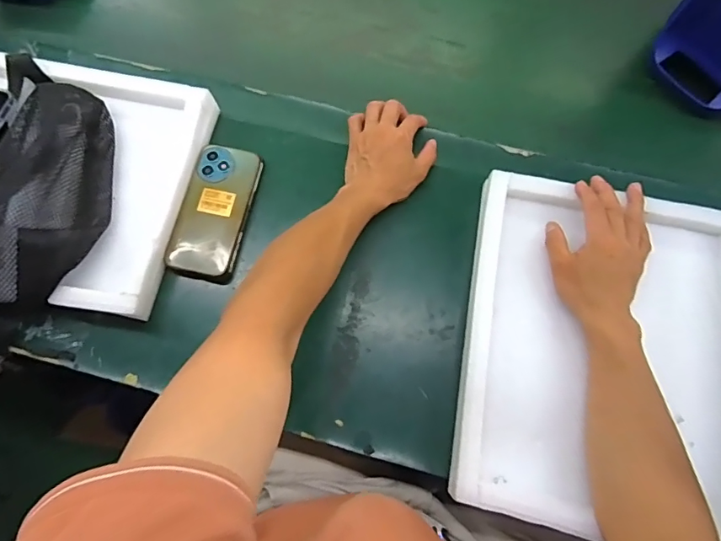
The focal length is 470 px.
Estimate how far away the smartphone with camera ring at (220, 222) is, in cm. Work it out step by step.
Endpoints: (233, 148), (194, 277)
Actual size ≈ 16.1 cm
Apparent size = √((233 - 194)² + (277 - 148)²) = 135 px
Depth = focal length × actual size / apparent size = 470 × 16.1 / 135 = 56.1 cm
